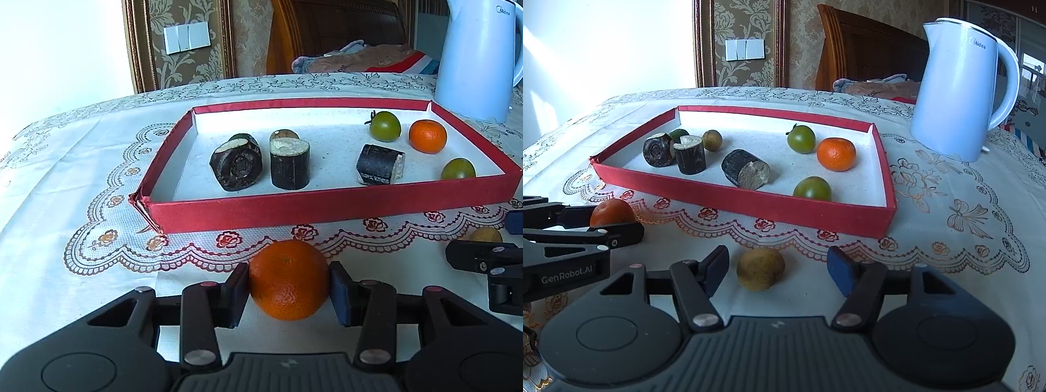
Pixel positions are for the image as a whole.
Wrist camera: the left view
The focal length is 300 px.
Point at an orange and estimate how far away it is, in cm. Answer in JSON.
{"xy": [288, 278], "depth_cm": 13.0}
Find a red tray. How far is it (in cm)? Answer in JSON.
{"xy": [332, 208], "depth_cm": 20.3}
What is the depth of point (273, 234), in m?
0.205
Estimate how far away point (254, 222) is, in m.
0.204
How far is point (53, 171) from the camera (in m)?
0.293
